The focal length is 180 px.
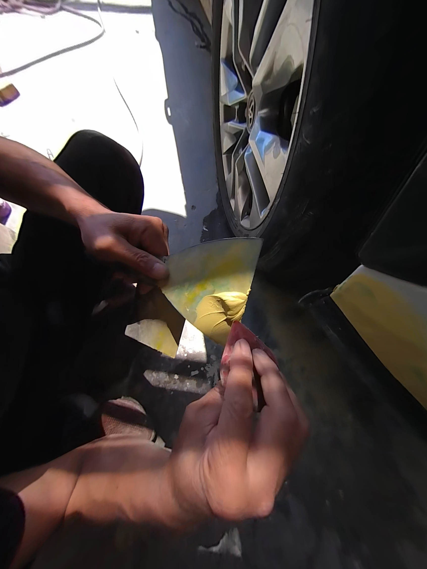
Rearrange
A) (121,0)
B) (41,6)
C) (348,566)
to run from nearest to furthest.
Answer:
(348,566)
(41,6)
(121,0)

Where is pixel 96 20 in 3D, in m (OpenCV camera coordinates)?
(-0.782, -1.762, 1.197)

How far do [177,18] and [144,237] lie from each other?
212.6cm

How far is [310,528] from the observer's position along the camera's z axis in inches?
17.67

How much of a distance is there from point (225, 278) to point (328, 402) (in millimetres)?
594

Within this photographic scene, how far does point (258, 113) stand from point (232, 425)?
1.669 ft

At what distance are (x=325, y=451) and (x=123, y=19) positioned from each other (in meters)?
2.689

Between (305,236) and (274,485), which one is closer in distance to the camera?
(274,485)

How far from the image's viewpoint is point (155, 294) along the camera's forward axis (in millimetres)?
240

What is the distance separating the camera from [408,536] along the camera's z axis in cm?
45.3

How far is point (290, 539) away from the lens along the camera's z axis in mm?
447

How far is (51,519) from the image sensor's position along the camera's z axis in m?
0.207

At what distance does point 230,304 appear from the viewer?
18.7 cm

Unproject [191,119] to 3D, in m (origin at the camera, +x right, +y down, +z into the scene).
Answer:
(-0.117, -0.865, 0.941)

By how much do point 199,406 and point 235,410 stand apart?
4.5cm

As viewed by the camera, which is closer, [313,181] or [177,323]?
[313,181]

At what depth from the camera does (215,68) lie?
0.571 metres

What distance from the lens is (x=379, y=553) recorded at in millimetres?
442

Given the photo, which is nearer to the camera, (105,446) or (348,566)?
(105,446)

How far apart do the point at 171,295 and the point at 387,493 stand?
798mm

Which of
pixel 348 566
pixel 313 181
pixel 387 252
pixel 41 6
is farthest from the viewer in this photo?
pixel 41 6

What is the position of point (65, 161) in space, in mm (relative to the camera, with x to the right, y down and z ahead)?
(-254, -211, 309)

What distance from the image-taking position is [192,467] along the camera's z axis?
0.127 m
